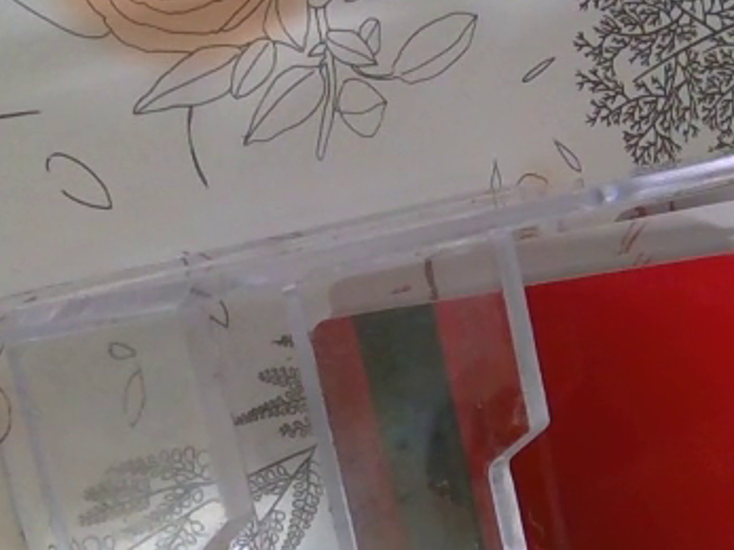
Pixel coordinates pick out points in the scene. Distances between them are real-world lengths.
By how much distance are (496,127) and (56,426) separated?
0.090 m

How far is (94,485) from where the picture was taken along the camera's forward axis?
0.115 meters

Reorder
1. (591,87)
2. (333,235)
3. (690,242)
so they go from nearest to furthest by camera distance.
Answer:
1. (690,242)
2. (333,235)
3. (591,87)

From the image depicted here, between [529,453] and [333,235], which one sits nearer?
[529,453]

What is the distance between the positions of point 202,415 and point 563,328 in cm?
5.6

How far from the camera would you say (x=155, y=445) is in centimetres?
11.9

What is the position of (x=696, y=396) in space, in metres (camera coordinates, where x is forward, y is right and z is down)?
(0.092, 0.036, 0.013)

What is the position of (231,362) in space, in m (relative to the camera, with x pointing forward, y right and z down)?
(0.125, -0.021, 0.013)

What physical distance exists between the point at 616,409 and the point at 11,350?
0.261ft

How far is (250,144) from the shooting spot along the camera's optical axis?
0.423ft

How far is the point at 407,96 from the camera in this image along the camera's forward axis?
0.143 metres

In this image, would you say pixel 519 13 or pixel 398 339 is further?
pixel 519 13

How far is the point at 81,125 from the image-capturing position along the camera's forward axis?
0.117m

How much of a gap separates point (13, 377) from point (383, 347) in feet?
0.168

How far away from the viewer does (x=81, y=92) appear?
117 millimetres

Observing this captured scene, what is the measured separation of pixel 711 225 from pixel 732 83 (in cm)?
10.5

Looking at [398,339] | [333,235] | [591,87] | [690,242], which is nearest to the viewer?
[690,242]

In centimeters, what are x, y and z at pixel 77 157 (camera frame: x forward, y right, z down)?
(11.6, -4.1, -1.7)

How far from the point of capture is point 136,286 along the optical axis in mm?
119

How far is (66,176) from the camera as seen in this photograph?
0.379ft

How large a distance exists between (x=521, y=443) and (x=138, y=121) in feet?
0.232

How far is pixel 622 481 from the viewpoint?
0.317ft

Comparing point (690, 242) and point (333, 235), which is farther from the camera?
point (333, 235)
